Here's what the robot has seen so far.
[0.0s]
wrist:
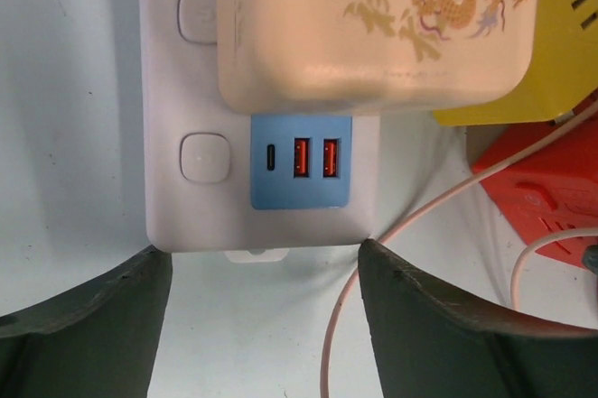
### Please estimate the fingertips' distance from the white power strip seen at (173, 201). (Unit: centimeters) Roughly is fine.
That's about 5 cm.

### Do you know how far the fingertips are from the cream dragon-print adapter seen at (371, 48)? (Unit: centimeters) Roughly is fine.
Approximately 9 cm.

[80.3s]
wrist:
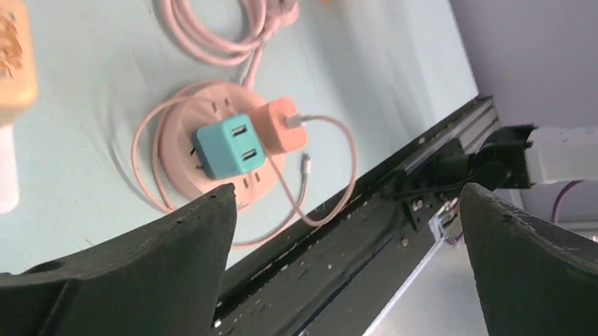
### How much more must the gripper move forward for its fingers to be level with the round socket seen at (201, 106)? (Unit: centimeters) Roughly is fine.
14 cm.

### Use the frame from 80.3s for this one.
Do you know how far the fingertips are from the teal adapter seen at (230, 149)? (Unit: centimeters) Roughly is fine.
Around 15 cm, I'd say.

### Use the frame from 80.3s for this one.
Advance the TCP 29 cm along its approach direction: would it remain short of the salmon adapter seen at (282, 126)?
no

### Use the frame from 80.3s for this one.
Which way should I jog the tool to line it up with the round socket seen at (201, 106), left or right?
Hmm, left.

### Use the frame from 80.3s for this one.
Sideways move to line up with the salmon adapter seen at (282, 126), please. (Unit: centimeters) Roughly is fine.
Just about 5 cm to the left.

